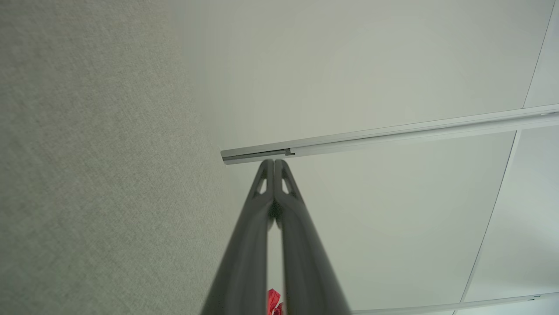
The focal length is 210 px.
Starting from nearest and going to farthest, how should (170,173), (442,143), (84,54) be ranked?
(84,54) < (170,173) < (442,143)

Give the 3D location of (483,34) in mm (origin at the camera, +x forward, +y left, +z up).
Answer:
(576, -580, 329)

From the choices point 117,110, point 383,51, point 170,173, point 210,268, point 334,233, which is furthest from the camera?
point 334,233

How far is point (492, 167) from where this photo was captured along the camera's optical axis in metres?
0.740

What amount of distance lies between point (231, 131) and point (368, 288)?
40.37 inches

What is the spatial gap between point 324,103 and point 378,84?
170 millimetres

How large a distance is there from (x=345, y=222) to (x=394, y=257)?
1.044ft

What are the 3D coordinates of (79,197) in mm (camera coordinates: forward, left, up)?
(149, 143, -34)

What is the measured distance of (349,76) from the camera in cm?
64.1

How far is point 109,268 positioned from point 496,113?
1003 millimetres

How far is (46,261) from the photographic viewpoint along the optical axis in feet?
0.408

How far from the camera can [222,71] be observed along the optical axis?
65.0cm

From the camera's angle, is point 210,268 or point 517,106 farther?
point 517,106

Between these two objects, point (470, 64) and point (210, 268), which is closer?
point (210, 268)

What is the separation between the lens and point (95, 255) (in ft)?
0.502

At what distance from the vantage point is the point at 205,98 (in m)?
0.684

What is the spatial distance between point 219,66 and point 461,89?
743 millimetres

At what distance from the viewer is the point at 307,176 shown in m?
0.805

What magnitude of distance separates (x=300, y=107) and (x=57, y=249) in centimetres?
63.0

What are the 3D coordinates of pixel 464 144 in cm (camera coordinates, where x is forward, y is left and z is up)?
(71.7, -64.0, 2.0)

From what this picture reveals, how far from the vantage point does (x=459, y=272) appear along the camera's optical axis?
3.122ft

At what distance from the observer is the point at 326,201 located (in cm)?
84.6

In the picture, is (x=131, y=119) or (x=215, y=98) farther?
(x=215, y=98)
